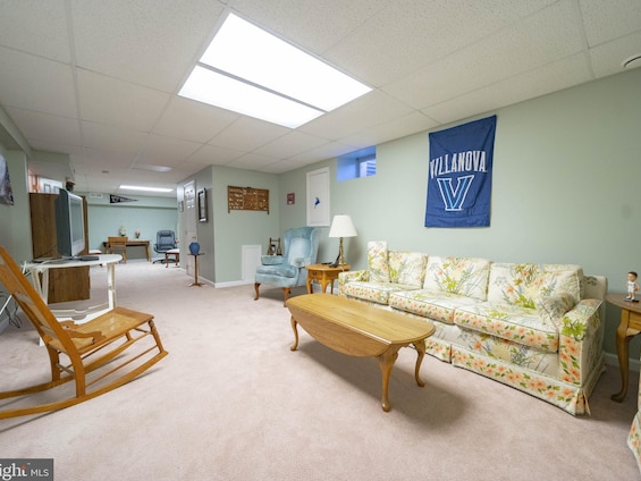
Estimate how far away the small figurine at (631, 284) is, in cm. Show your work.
Edges: (632, 271), (632, 301)
Real size ~ 18.4 cm
Size in the image = 301 - 271 = 30 px
Focal length ~ 270 px
Depth = focal length * real size / size in the image = 270 * 18.4 / 30 = 165.6 cm
